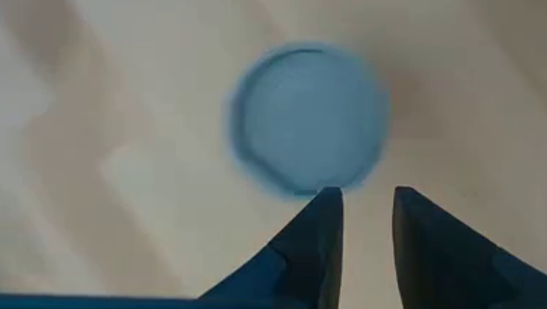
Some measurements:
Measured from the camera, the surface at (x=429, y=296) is 77 mm away.
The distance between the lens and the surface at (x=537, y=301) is 56 mm.
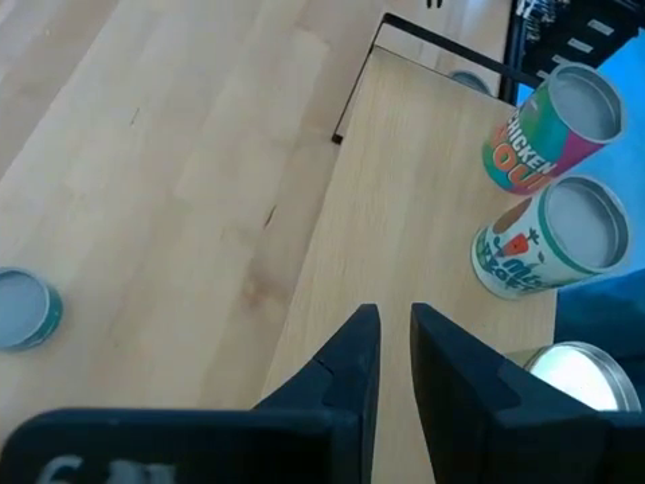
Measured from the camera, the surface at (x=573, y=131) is 274 mm away.
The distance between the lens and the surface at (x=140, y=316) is 398 mm.
